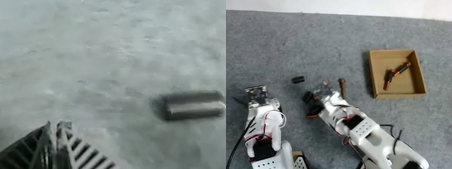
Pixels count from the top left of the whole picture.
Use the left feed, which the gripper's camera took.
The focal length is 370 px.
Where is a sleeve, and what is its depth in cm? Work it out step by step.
Position in the image: (192, 105)
Opposite edges: (154, 109), (224, 102)
Size in pixels = sqrt((224 - 154)^2 + (109 - 102)^2) = 70 px
Real size ≈ 4.1 cm
Distance from the camera = focal length * real size / size in pixels = 370 * 4.1 / 70 = 21.7 cm
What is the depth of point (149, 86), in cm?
24.6
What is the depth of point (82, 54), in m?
0.27
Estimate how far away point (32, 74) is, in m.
0.26
